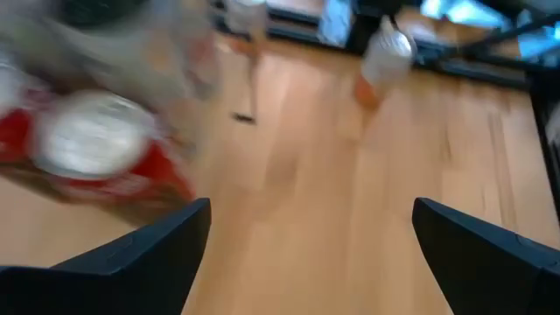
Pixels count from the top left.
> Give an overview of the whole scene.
The view is blurry and shows a light, wood-toned surface framed by two dark gripper fingers at the bottom corners. Red cans with silvery tops are clustered at the left, with other pale or clear items behind them. Dark bars run across the top and down the right side, near a clear container with something orange in it.
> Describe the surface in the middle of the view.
It is a light brown surface that looks like wood.
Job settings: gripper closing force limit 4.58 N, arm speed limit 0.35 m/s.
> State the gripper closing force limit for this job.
4.58 N
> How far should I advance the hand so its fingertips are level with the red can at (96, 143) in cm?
4.6 centimetres.
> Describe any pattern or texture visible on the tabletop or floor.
It has blurry streaks and bands in slightly different light brown tones, like wood planks or grain.
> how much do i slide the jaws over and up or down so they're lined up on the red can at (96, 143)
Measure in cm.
Left: 10.9 centimetres; up: 1.3 centimetres.
